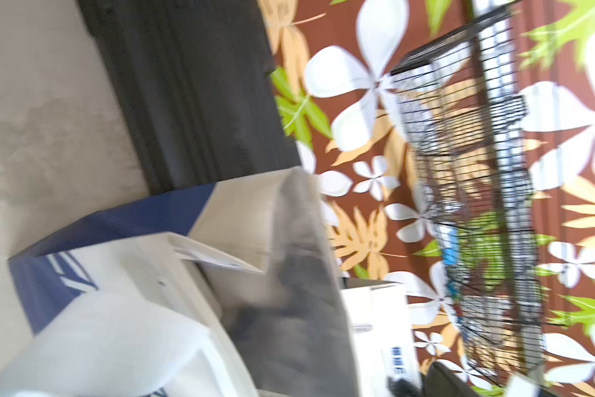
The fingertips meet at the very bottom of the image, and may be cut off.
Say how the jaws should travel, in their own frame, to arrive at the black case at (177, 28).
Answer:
left: 13.8 cm, up: 12.9 cm, forward: 34.5 cm
